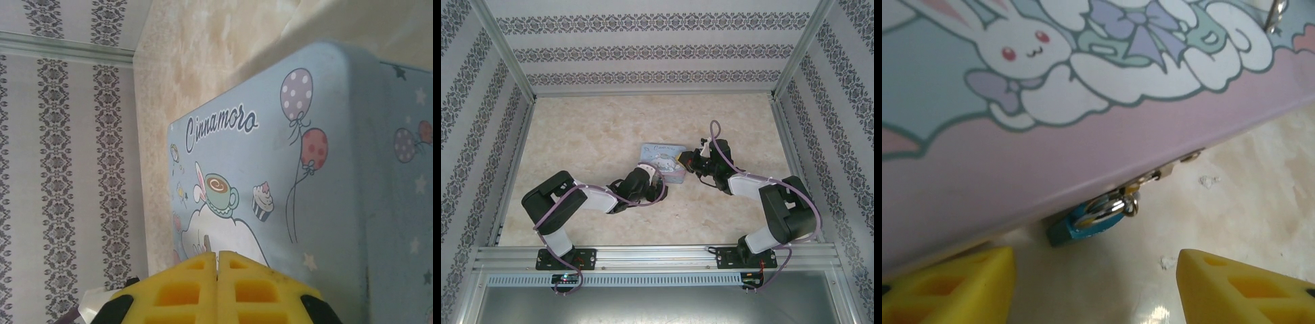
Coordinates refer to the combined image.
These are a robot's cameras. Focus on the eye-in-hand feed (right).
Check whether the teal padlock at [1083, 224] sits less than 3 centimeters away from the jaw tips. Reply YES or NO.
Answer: YES
